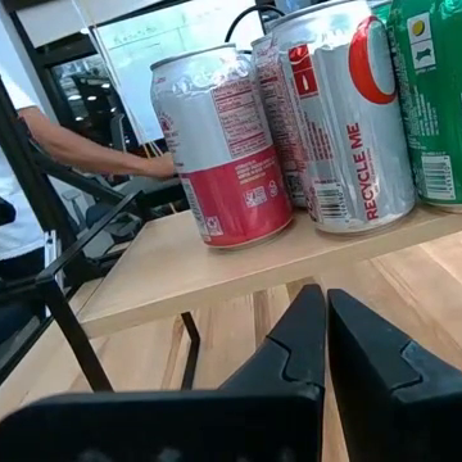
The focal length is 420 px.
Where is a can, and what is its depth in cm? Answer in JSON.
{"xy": [330, 36], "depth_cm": 19.9}
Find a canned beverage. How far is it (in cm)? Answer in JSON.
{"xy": [207, 104], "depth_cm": 23.6}
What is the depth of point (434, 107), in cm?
21.0
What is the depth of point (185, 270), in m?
0.269
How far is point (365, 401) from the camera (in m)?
0.070
